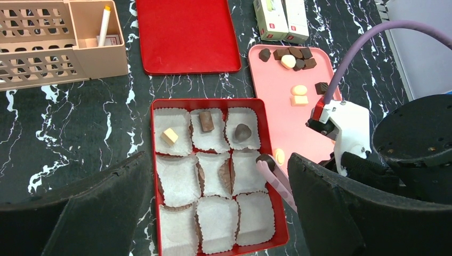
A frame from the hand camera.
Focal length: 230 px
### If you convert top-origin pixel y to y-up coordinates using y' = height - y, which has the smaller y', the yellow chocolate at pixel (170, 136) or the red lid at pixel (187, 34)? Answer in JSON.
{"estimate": "the yellow chocolate"}

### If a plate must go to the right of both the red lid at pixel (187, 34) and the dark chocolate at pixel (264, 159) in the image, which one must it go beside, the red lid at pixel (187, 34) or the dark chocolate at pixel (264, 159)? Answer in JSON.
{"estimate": "the dark chocolate"}

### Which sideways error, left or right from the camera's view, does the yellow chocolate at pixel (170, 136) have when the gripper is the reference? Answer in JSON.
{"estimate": "left"}

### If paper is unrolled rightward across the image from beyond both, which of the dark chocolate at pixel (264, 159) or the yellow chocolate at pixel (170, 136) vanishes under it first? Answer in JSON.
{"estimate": "the yellow chocolate"}

